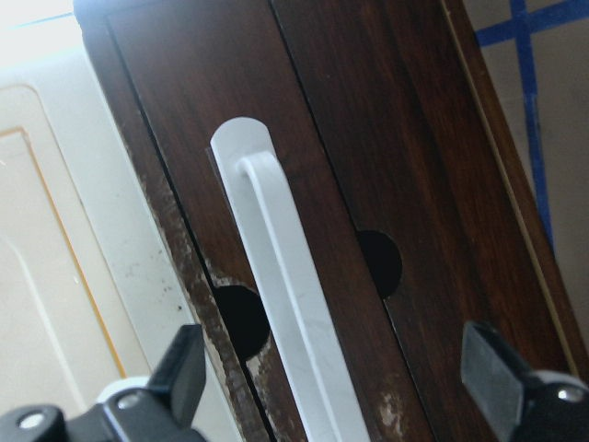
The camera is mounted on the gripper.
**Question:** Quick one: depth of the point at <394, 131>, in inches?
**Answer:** 9.3 in

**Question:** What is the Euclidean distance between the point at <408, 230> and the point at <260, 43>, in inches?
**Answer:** 4.9 in

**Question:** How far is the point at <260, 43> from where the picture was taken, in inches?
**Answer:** 8.6 in

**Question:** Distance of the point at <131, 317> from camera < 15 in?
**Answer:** yes

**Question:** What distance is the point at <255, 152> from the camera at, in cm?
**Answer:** 20.9 cm

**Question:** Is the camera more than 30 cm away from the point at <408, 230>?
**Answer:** no

